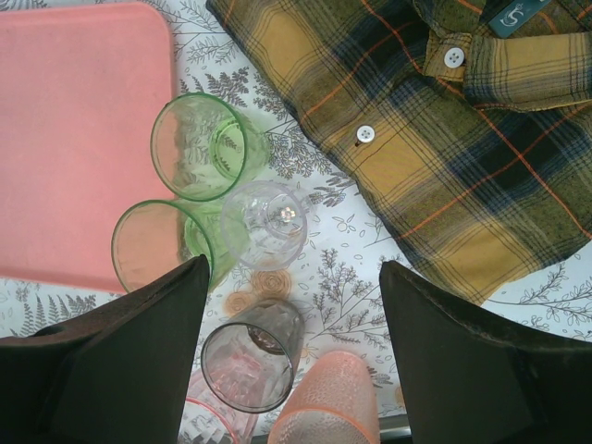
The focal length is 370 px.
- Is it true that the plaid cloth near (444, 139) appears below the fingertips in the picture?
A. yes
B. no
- B
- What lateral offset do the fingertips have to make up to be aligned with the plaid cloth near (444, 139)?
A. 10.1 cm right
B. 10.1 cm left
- A
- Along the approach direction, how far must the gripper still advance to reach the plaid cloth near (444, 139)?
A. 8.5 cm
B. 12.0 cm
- B
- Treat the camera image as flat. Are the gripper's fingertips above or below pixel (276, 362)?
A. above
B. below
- A
